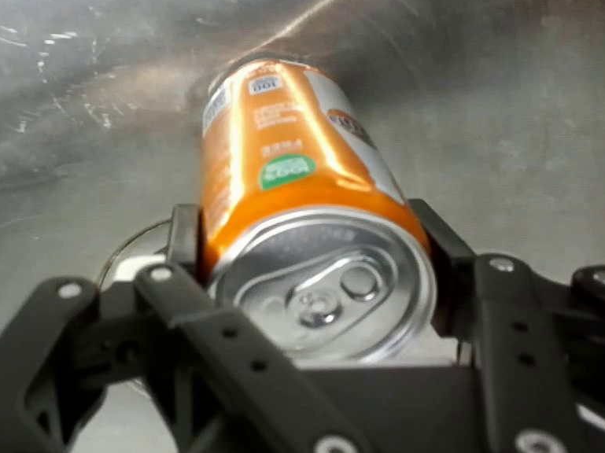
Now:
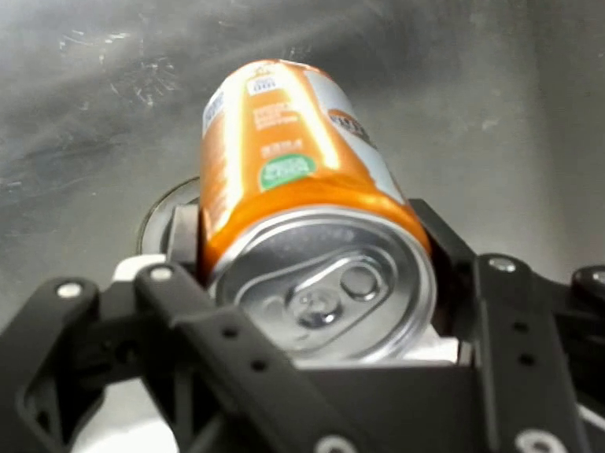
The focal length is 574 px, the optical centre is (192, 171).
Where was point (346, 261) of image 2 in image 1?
moved
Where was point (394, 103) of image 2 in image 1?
[429, 132]
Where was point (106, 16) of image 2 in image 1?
[46, 8]
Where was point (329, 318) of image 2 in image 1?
moved
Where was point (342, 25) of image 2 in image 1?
[363, 27]
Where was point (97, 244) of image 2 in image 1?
hidden
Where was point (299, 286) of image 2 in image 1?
moved
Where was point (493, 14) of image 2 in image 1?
[569, 16]
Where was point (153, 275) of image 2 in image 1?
on the gripper
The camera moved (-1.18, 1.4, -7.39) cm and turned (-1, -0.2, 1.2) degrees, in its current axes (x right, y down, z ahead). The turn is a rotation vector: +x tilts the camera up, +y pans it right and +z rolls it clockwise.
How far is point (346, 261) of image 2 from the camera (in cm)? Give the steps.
Same point in image 1: it moved, so can't triangulate
Depth ≈ 13.7 cm
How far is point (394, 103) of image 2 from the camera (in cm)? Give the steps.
Same point in image 1: (429, 132)
Lens distortion: small
Corrected for the turn = (429, 132) rotated by (1, 0.2, -1.2) degrees = (431, 117)
Shift in x = 431 - 394 = 37 px
Pixels from centre = 431 - 192 = 239 px
Depth = (focal length * move right - pixels from centre * move ahead) / shift = (574 * (-1.18) - 239 * (-7.39)) / 37 = (-677.32 - (-1766.21)) / 37 = 1088.89 / 37 = 29.4 cm
